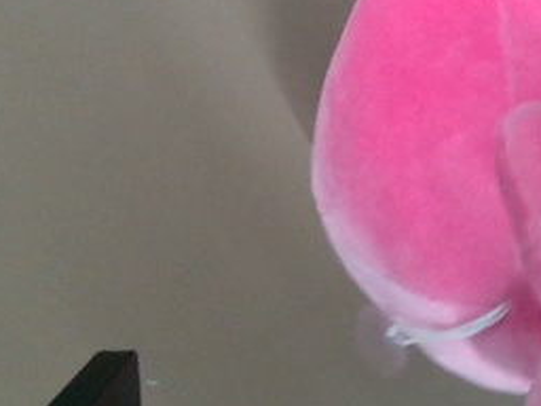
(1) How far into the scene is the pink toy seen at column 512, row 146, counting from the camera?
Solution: The distance between the lens and the pink toy seen at column 512, row 146 is 0.190 meters.
